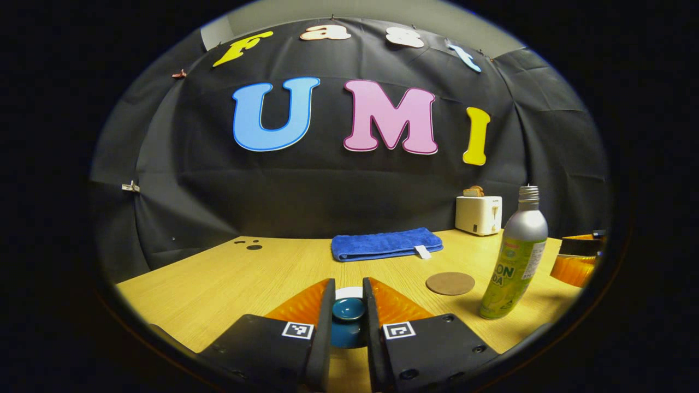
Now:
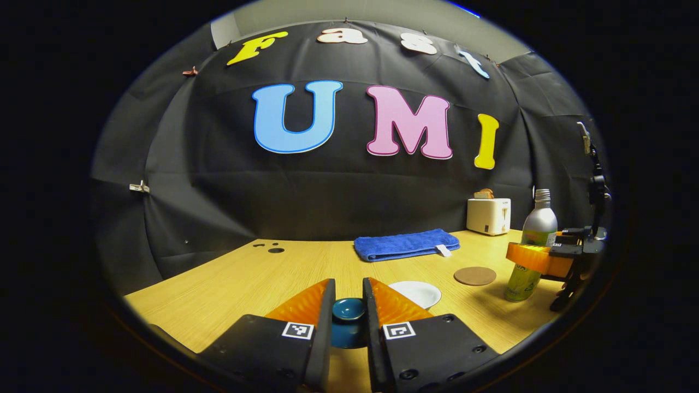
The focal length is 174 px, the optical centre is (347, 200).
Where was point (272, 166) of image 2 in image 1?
[251, 164]
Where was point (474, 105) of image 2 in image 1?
[463, 98]
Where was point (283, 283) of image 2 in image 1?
[250, 279]
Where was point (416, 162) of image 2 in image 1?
[398, 158]
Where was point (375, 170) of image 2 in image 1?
[353, 166]
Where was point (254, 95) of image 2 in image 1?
[234, 95]
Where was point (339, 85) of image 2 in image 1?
[317, 81]
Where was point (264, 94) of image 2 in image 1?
[243, 94]
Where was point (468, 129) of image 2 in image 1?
[456, 123]
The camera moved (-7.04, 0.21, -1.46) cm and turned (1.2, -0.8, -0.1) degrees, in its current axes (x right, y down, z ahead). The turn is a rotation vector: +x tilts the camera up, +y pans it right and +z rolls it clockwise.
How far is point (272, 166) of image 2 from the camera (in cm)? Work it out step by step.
Same point in image 1: (251, 164)
Lens distortion: too large to triangulate
Depth by eye ≈ 55.7 cm
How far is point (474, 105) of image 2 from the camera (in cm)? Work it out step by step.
Same point in image 1: (463, 98)
Lens distortion: too large to triangulate
Depth by eye ≈ 53.9 cm
